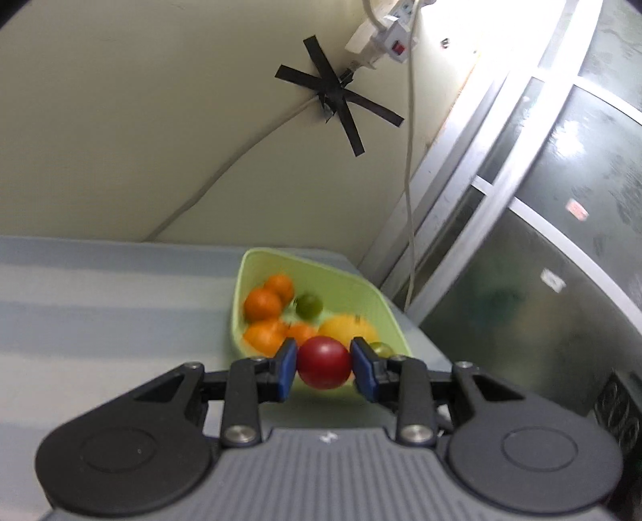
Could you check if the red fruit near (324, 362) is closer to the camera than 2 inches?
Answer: no
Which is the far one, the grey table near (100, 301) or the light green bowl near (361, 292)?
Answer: the light green bowl
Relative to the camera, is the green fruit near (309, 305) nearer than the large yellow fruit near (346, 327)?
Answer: no
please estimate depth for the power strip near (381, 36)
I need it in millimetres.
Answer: around 257 millimetres
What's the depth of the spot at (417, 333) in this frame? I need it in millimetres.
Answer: around 440 millimetres
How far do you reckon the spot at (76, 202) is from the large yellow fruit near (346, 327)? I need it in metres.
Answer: around 0.345 metres
